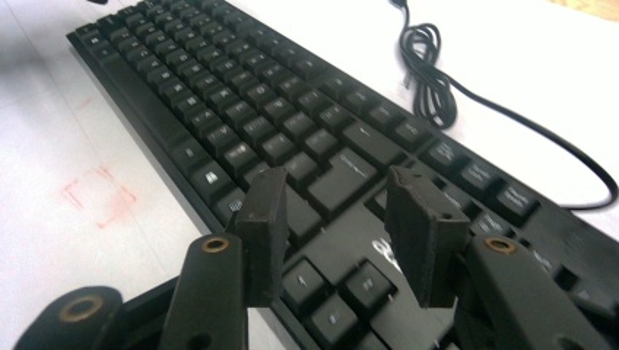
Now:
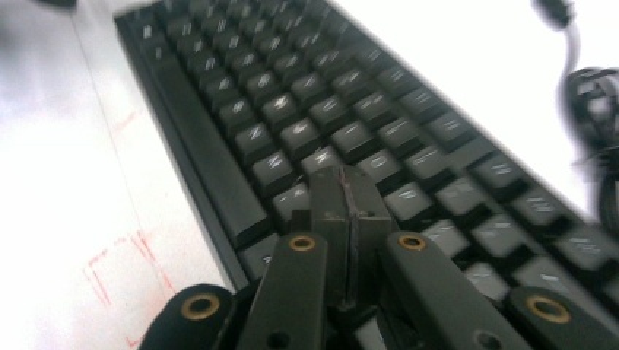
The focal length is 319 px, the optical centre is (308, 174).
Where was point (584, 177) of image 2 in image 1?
[407, 89]
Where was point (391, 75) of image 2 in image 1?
[272, 42]
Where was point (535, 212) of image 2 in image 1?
[358, 100]
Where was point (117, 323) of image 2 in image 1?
[90, 217]
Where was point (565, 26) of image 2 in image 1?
[402, 6]
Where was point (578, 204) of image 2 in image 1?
[403, 106]
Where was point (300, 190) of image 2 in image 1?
[209, 112]
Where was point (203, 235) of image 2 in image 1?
[148, 159]
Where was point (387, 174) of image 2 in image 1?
[266, 95]
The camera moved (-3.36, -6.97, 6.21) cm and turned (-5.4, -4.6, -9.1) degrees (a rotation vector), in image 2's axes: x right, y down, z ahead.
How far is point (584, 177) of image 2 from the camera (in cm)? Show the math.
In image 1: (407, 89)
Lens distortion: small
Without the rotation = (407, 89) rotated by (5.4, 4.6, 9.1) degrees = (455, 73)
Shift in x = 455 - 584 = -129 px
Pixels from centre = 455 - 308 = 147 px
Depth = (focal length * move right - pixels from centre * move ahead) / shift = (319 * (-3.36) - 147 * 6.21) / (-129) = (-1071.84 - 912.87) / (-129) = -1984.71 / (-129) = 15.4 cm
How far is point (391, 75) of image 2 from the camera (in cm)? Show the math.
In image 1: (272, 42)
Lens distortion: small
Without the rotation = (272, 42) rotated by (5.4, 4.6, 9.1) degrees = (321, 4)
Shift in y = 4 - 75 = -71 px
Pixels from centre = 4 - 174 = -170 px
Depth = (focal length * move down - pixels from centre * move ahead) / shift = (319 * (-6.97) - (-170) * 6.21) / (-71) = (-2223.43 - (-1055.7)) / (-71) = -1167.73 / (-71) = 16.4 cm
